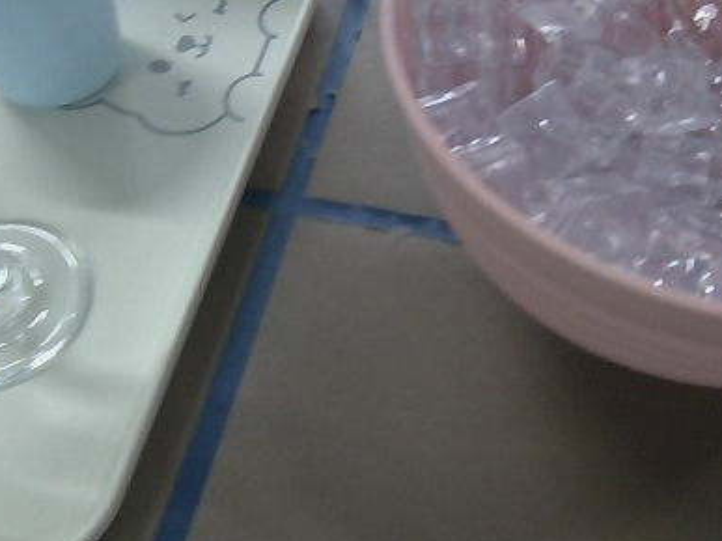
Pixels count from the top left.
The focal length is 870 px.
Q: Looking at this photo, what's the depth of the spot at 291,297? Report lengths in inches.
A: Around 12.0 in
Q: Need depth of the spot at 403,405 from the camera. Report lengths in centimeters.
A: Around 27.9 cm
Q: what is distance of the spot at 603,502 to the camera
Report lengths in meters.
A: Around 0.258 m
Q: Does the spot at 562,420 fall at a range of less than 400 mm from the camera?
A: Yes
